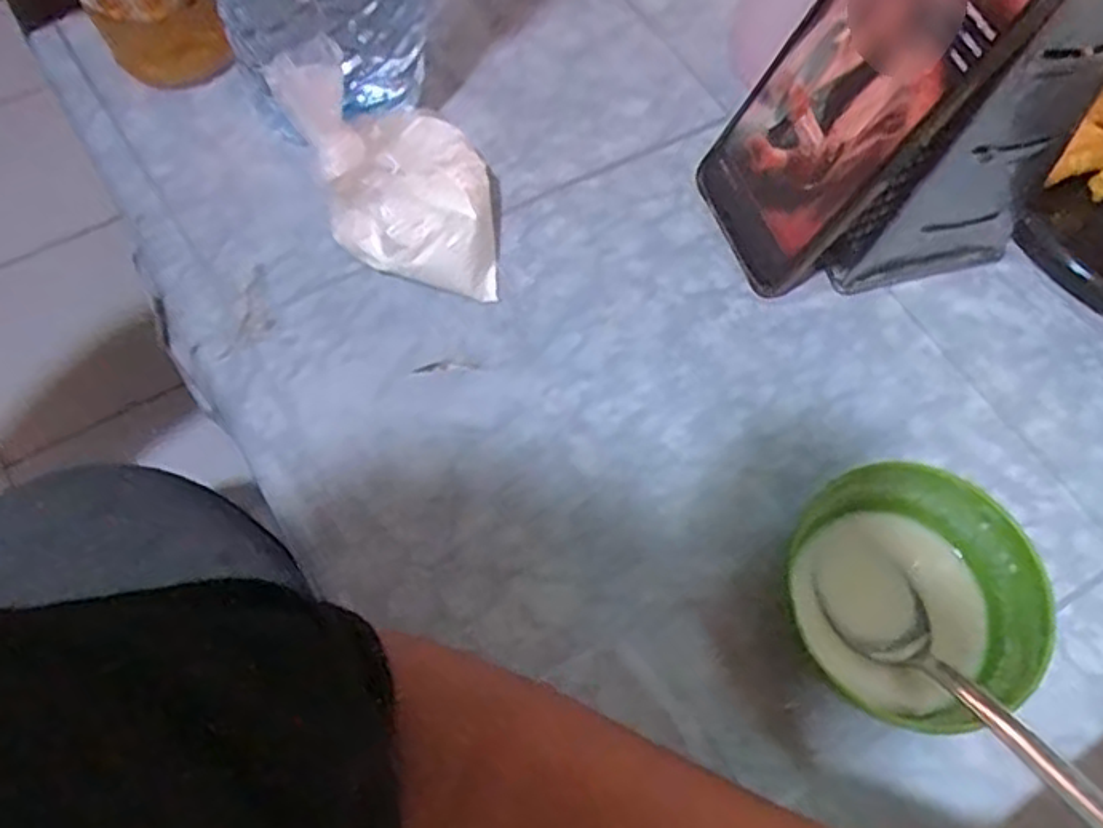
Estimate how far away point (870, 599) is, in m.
0.313
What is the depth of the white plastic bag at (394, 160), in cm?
37.8
